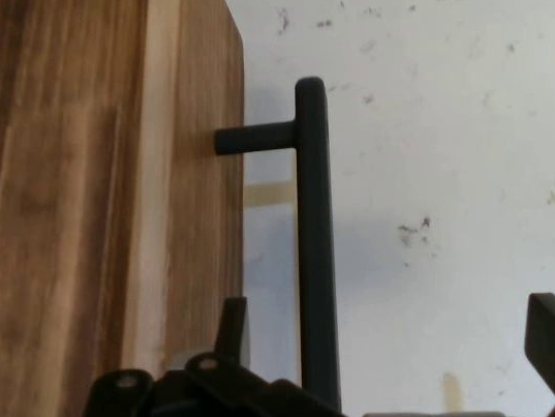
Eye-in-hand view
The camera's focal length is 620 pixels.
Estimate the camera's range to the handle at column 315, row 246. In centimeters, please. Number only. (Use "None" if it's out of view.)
27.5

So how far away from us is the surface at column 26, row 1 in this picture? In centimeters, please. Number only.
27.6

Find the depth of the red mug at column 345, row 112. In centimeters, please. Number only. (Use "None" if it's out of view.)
None

